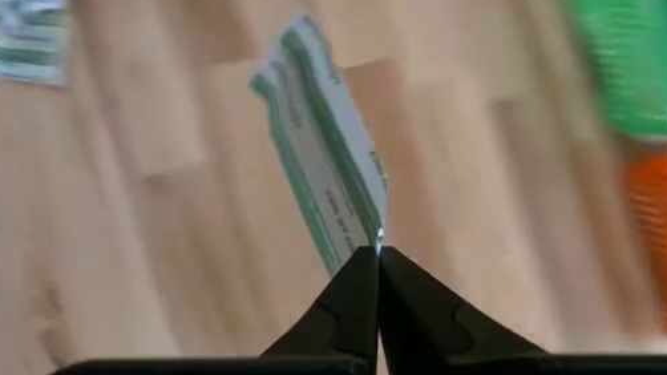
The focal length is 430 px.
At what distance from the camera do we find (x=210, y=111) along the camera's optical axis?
23.3 centimetres

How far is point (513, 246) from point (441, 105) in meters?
0.10

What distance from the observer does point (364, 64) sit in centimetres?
25.7

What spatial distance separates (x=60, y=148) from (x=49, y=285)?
0.219 feet

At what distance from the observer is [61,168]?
0.21 m

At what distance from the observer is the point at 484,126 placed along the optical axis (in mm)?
273

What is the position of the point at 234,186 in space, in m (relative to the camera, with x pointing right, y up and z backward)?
(-0.053, 0.000, -0.233)

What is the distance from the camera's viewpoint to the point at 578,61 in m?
0.29

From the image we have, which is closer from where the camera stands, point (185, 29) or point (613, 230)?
point (185, 29)

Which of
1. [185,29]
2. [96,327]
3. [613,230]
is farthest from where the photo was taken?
[613,230]

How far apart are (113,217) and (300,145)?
138 millimetres

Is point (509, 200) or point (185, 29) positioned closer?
point (185, 29)

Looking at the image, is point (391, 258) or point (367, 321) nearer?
point (367, 321)

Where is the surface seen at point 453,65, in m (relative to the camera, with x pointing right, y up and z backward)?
(0.076, 0.077, -0.272)

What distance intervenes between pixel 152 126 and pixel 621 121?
0.941 feet

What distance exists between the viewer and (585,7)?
0.906ft

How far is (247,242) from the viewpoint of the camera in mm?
232

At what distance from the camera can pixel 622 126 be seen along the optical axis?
0.28 metres

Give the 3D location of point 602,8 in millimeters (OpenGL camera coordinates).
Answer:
(168, 111, -263)

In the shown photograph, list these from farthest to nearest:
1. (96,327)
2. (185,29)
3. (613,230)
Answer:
(613,230)
(185,29)
(96,327)

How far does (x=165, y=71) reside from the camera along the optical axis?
0.750 feet

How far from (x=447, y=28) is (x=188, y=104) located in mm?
165

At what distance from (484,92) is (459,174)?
0.06 m
